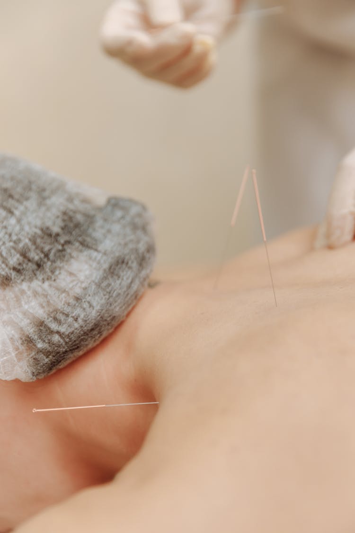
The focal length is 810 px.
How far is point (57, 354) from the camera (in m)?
0.271
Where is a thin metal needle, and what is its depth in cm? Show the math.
Location: (263, 230)
Edges: (253, 169), (277, 306)
Apparent size = √((277 − 253)² + (306 − 169)²) = 139 px
Physical size ≈ 4.9 cm
Distance = focal length × physical size / apparent size = 810 × 4.9 / 139 = 28.6 cm
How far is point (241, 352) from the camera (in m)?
0.234
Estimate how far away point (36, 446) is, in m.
0.287
